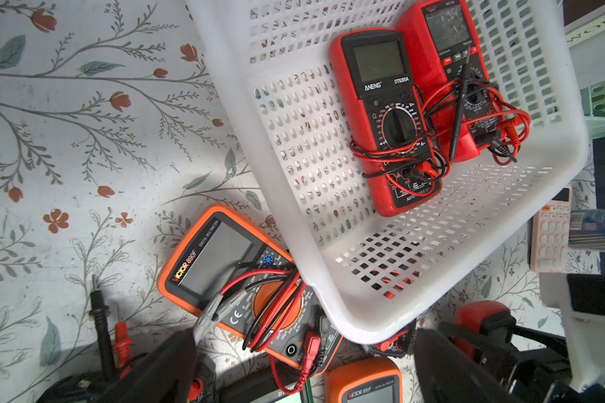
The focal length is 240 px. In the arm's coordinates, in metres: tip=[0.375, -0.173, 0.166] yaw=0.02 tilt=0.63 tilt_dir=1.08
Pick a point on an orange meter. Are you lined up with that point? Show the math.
Orange meter: at (232, 273)
Going straight down, the gripper lands at: (259, 286)
Error right in the image ≈ -0.021 m
Error up in the image ≈ 0.008 m
Image right, in the arm's axes = (cos(yaw), sin(yaw)) = (cos(0.02), sin(0.02)) = (1.000, 0.020)
Image up, in the arm's axes = (-sin(yaw), cos(yaw)) = (-0.020, 1.000)
Move = error right × image right + error up × image up = -0.021 × (1.000, 0.020) + 0.008 × (-0.020, 1.000) = (-0.021, 0.008) m
Target = tip + move = (0.375, -0.173) + (-0.021, 0.008) = (0.354, -0.165) m
Distance to move = √((-0.021)² + 0.008²) = 0.022 m
Lined up (within 0.02 m)? 0.022 ≥ 0.02, so no
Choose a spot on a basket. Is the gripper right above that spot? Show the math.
Basket: at (227, 94)
Going straight down, the gripper lands at: (259, 286)
Error right in the image ≈ -0.030 m
Error up in the image ≈ 0.114 m
Image right, in the arm's axes = (cos(yaw), sin(yaw)) = (cos(0.02), sin(0.02)) = (1.000, 0.020)
Image up, in the arm's axes = (-sin(yaw), cos(yaw)) = (-0.020, 1.000)
Move = error right × image right + error up × image up = -0.030 × (1.000, 0.020) + 0.114 × (-0.020, 1.000) = (-0.032, 0.113) m
Target = tip + move = (0.375, -0.173) + (-0.032, 0.113) = (0.343, -0.060) m
Distance to move = √((-0.032)² + 0.113²) = 0.117 m
Lined up (within 0.02 m)? 0.117 ≥ 0.02, so no
